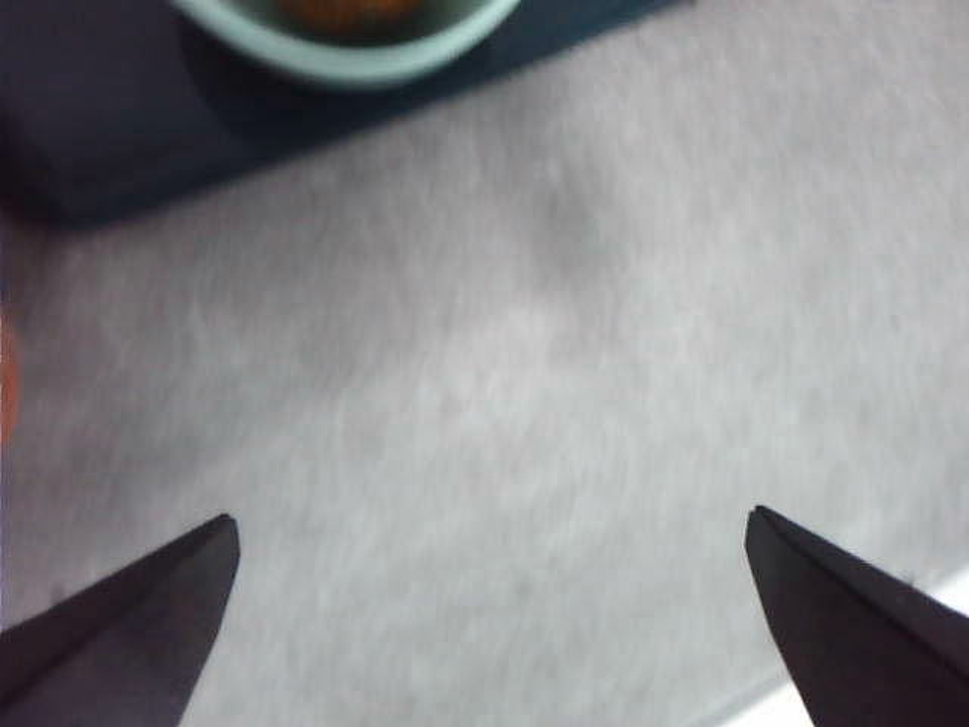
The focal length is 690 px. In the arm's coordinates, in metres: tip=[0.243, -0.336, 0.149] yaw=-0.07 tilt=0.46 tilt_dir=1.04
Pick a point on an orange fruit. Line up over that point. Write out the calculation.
Orange fruit: at (335, 23)
Where the gripper would land: (425, 464)
Error right in the image: about -0.031 m
Error up in the image: about 0.145 m
Image right, in the arm's axes = (cos(yaw), sin(yaw)) = (cos(-0.07), sin(-0.07)) = (0.998, -0.070)
Image up, in the arm's axes = (-sin(yaw), cos(yaw)) = (0.070, 0.998)
Move = error right * image right + error up * image up = -0.031 * (0.998, -0.070) + 0.145 * (0.070, 0.998) = (-0.021, 0.147) m
Goal = tip + move = (0.243, -0.336) + (-0.021, 0.147) = (0.222, -0.189) m
Distance to move = sqrt((-0.021)^2 + 0.147^2) = 0.148 m
Lined up before moving (within 0.02 m)? 0.148 >= 0.02, so no
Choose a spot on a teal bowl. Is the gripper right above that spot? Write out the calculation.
Teal bowl: at (258, 29)
Where the gripper would land: (425, 464)
Error right in the image: about -0.051 m
Error up in the image: about 0.120 m
Image right, in the arm's axes = (cos(yaw), sin(yaw)) = (cos(-0.07), sin(-0.07)) = (0.998, -0.070)
Image up, in the arm's axes = (-sin(yaw), cos(yaw)) = (0.070, 0.998)
Move = error right * image right + error up * image up = -0.051 * (0.998, -0.070) + 0.120 * (0.070, 0.998) = (-0.042, 0.123) m
Goal = tip + move = (0.243, -0.336) + (-0.042, 0.123) = (0.201, -0.213) m
Distance to move = sqrt((-0.042)^2 + 0.123^2) = 0.130 m
Lined up (within 0.02 m)? 0.130 >= 0.02, so no
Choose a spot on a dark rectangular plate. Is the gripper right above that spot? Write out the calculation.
Dark rectangular plate: at (129, 112)
Where the gripper would land: (425, 464)
Error right in the image: about -0.095 m
Error up in the image: about 0.116 m
Image right, in the arm's axes = (cos(yaw), sin(yaw)) = (cos(-0.07), sin(-0.07)) = (0.998, -0.070)
Image up, in the arm's axes = (-sin(yaw), cos(yaw)) = (0.070, 0.998)
Move = error right * image right + error up * image up = -0.095 * (0.998, -0.070) + 0.116 * (0.070, 0.998) = (-0.087, 0.122) m
Goal = tip + move = (0.243, -0.336) + (-0.087, 0.122) = (0.156, -0.214) m
Distance to move = sqrt((-0.087)^2 + 0.122^2) = 0.150 m
Lined up (within 0.02 m)? 0.150 >= 0.02, so no
